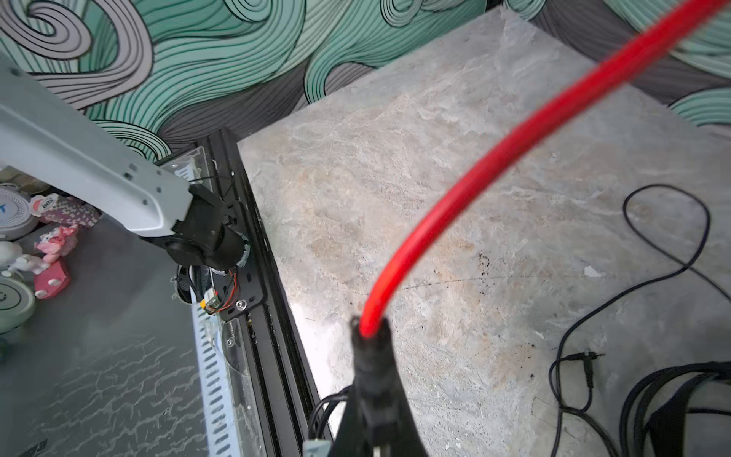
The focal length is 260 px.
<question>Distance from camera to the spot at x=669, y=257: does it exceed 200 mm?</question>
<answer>yes</answer>
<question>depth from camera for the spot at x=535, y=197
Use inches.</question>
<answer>about 16.2 in</answer>
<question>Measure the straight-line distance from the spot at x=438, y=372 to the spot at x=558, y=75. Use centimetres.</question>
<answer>about 56.8 cm</answer>
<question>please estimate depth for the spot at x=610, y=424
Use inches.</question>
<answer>about 11.2 in</answer>
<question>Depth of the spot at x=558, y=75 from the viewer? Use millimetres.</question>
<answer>about 512 mm</answer>
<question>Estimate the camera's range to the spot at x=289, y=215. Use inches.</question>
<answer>about 18.3 in</answer>
